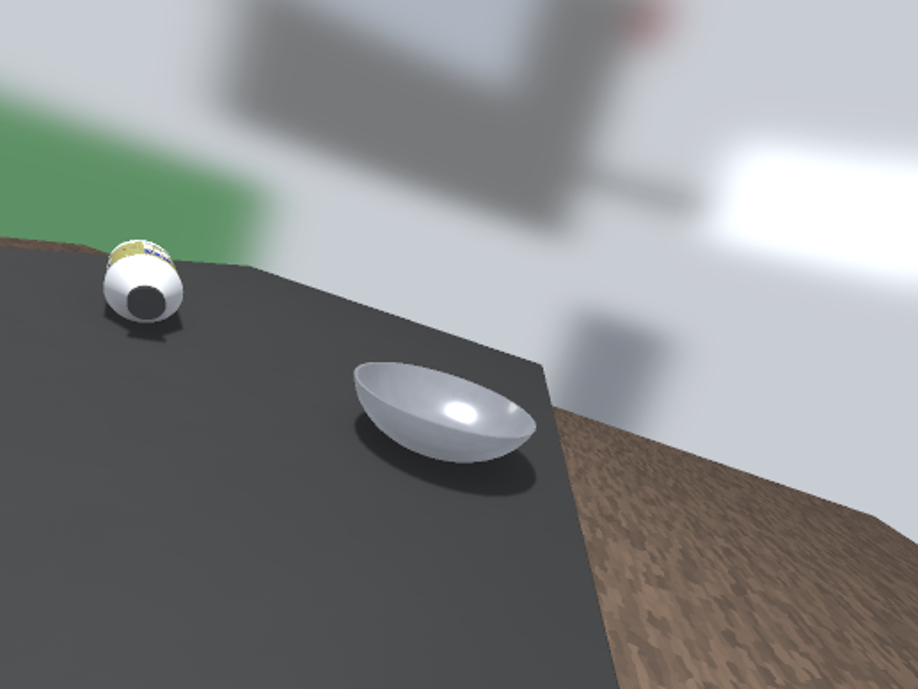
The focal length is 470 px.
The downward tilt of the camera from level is 9 degrees.
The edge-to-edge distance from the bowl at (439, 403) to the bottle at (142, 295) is 19.5 cm.
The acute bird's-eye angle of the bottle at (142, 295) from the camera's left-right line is 56 degrees.
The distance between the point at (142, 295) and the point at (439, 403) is 29.0 cm.
